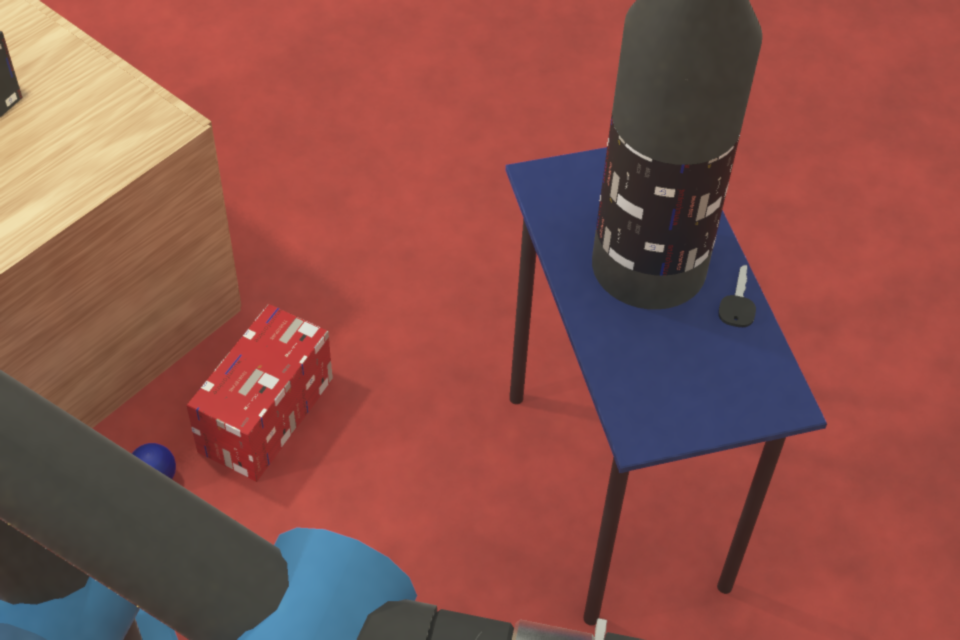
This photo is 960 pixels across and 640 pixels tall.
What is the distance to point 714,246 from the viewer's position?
112.2 centimetres

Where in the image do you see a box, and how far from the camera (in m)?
(261,392), 1.290 m

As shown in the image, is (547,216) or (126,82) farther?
(126,82)

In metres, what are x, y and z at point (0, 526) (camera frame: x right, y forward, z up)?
(-0.322, 0.978, -0.139)

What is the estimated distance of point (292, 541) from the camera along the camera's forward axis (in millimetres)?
888

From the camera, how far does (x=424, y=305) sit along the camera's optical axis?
1.46m

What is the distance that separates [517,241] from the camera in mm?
1510

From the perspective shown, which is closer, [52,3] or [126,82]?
[126,82]

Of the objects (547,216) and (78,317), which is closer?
(547,216)

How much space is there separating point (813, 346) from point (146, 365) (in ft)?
2.12

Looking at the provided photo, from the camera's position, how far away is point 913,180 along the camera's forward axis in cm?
157.9

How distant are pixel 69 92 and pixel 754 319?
0.62 meters

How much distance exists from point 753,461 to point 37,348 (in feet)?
2.13

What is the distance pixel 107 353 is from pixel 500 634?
58.6 centimetres

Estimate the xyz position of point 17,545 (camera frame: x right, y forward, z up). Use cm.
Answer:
(-31.5, 99.2, -15.4)

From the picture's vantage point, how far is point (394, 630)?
85.7 centimetres

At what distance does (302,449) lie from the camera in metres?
1.35

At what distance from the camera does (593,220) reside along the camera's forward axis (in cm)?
113.5
